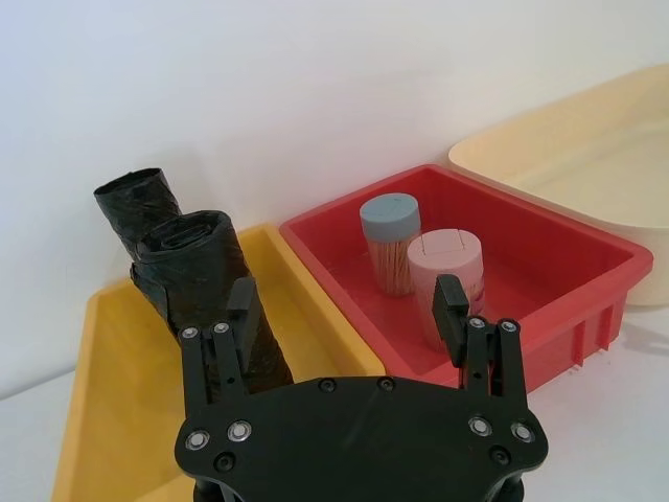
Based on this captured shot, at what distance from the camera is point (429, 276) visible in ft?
0.916

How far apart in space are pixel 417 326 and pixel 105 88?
0.317m

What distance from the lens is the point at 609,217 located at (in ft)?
1.491

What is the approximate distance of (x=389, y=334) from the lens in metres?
0.351

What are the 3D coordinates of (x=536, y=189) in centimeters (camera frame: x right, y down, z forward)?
(26.1, -8.0, 52.5)

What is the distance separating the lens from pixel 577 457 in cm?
24.5

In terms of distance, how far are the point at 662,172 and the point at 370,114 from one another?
1.240 ft

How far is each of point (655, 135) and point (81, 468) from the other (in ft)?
2.424

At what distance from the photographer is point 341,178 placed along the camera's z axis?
0.435 metres

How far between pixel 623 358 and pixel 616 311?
4.6 cm

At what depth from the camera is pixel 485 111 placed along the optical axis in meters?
0.483

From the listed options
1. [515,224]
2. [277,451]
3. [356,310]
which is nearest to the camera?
[277,451]

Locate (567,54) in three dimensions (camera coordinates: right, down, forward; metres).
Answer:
(0.285, -0.241, 0.496)

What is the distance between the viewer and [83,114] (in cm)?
31.9

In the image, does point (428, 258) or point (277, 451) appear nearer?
point (277, 451)

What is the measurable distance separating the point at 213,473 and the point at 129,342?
336mm

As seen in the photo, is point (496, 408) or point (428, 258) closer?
point (496, 408)

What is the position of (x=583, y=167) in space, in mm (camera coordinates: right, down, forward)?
(337, -114, 549)

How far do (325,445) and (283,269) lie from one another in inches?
11.17

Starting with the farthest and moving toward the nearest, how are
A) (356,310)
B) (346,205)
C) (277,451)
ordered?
(346,205) > (356,310) > (277,451)

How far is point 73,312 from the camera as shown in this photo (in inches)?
15.57

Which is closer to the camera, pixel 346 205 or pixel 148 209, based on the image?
pixel 148 209

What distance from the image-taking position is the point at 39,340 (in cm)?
39.4
